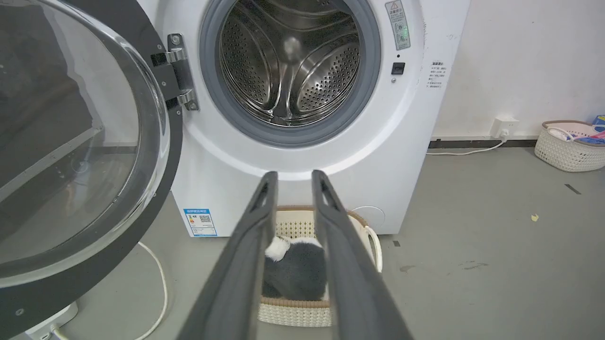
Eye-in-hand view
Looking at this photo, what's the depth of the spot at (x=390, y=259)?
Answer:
It's roughly 63.0 cm from the lens.
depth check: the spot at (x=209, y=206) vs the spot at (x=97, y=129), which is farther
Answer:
The spot at (x=209, y=206), by depth.
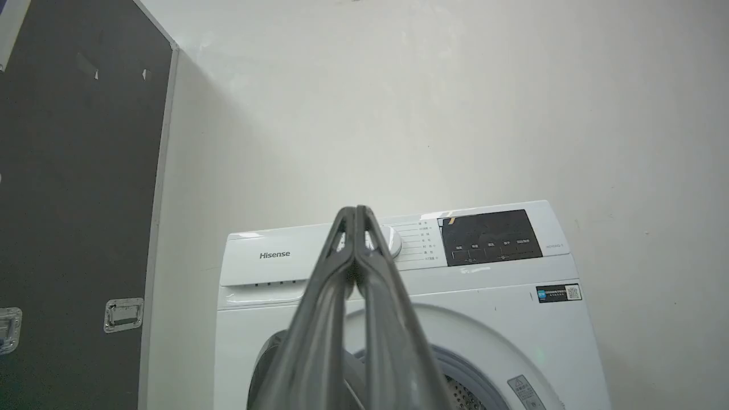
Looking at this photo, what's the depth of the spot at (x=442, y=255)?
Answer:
It's roughly 46.3 cm from the lens.
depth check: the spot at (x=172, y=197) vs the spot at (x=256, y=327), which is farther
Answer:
The spot at (x=172, y=197), by depth.
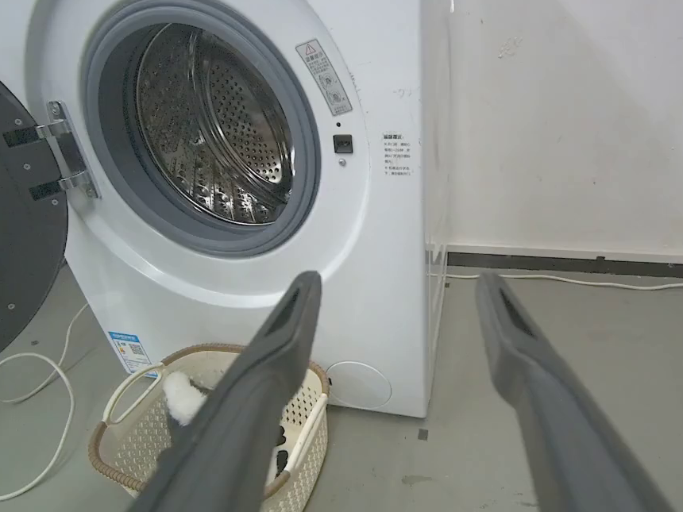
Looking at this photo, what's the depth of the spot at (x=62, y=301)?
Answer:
It's roughly 120.8 cm from the lens.
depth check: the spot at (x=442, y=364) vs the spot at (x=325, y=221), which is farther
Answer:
The spot at (x=442, y=364), by depth.
